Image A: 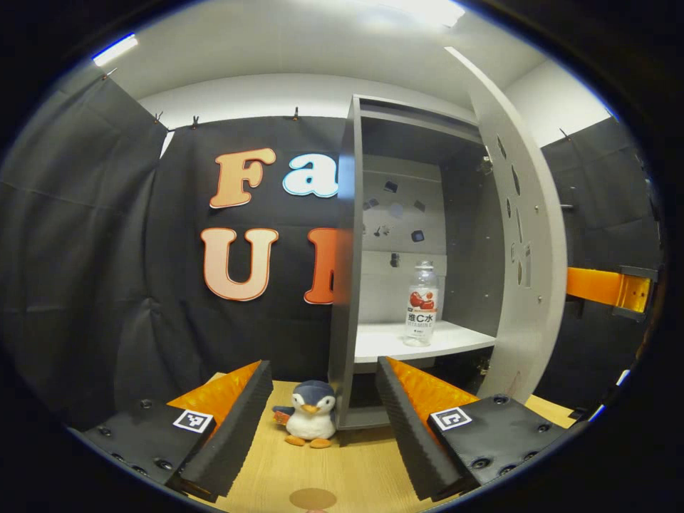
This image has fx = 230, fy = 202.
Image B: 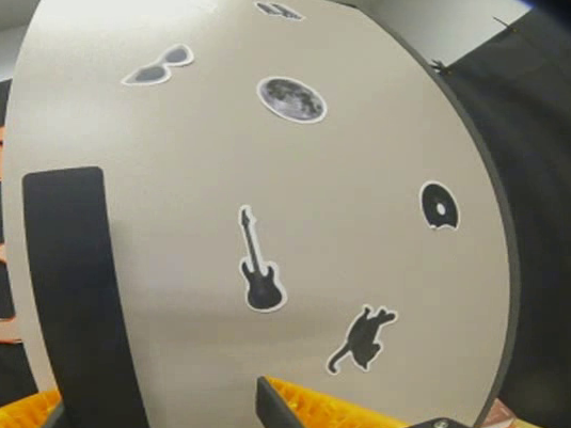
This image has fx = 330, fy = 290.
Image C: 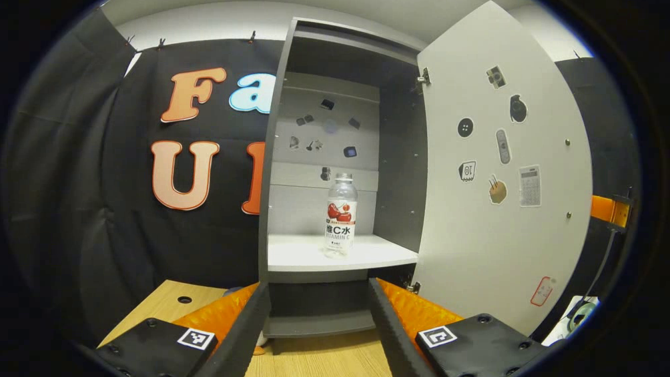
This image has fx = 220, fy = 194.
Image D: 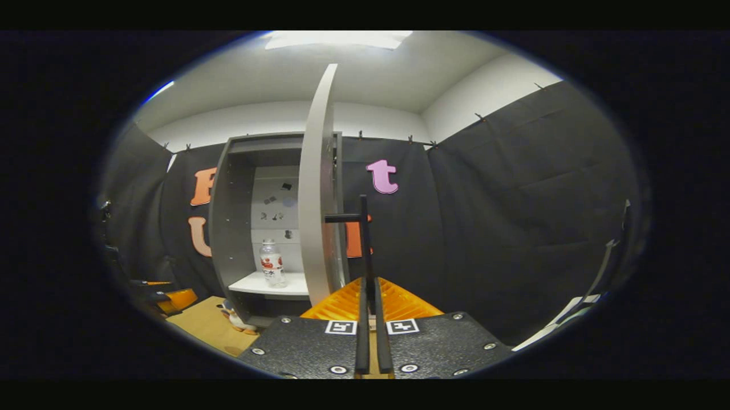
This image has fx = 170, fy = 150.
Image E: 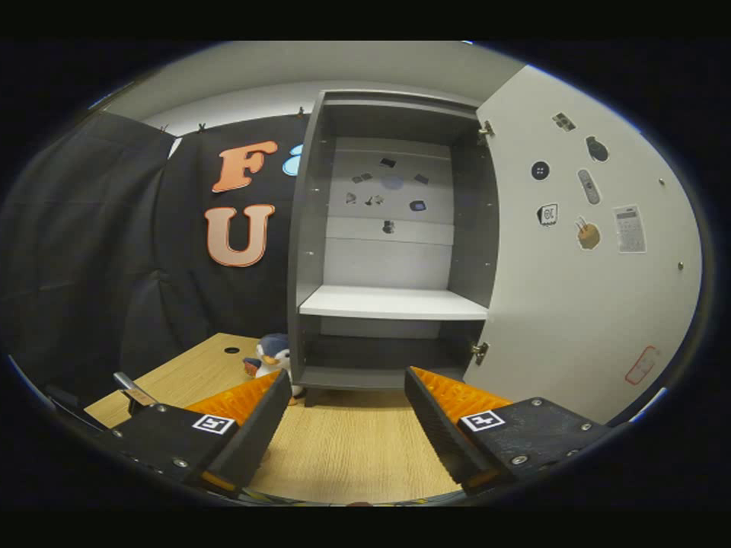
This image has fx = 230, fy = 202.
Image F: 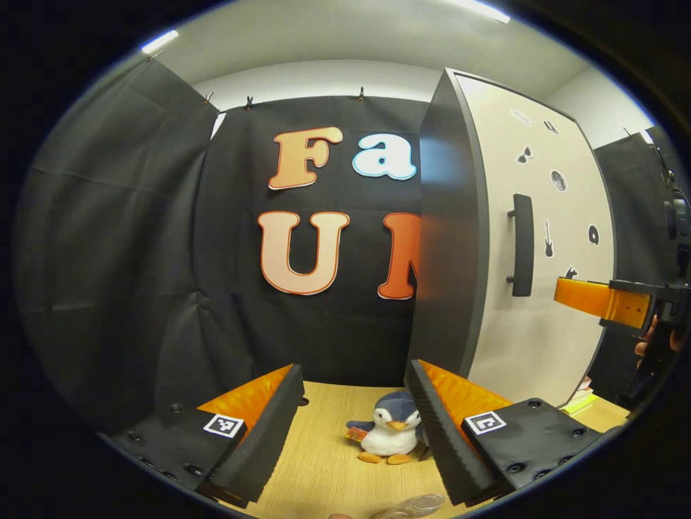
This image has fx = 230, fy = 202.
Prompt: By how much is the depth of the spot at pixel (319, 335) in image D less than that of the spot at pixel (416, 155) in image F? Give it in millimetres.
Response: 708 mm

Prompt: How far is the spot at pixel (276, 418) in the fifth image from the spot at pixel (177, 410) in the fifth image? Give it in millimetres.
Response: Approx. 59 mm

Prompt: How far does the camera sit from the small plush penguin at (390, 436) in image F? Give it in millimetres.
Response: Approx. 333 mm

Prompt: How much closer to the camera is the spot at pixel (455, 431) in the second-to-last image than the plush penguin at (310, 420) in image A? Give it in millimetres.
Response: 349 mm

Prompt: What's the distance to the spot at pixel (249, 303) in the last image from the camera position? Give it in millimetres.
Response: Approx. 787 mm

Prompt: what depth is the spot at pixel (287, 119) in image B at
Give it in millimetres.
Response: Approx. 179 mm

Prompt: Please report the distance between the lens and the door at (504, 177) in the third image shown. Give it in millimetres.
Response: Approx. 261 mm

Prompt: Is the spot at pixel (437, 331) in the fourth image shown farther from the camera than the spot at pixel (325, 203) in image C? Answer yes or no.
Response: No

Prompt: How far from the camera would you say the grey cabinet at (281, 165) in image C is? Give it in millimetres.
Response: Approx. 654 mm

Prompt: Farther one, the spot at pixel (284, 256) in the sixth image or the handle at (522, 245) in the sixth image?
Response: The spot at pixel (284, 256) in the sixth image

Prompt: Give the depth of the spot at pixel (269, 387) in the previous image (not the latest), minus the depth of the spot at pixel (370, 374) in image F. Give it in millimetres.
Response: -625 mm

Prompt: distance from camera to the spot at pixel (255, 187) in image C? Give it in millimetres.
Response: Approx. 780 mm

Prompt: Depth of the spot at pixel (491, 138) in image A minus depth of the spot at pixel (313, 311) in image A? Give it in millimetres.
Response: Approx. -405 mm

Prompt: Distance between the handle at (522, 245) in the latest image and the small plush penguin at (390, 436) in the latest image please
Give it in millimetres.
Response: Approx. 460 mm

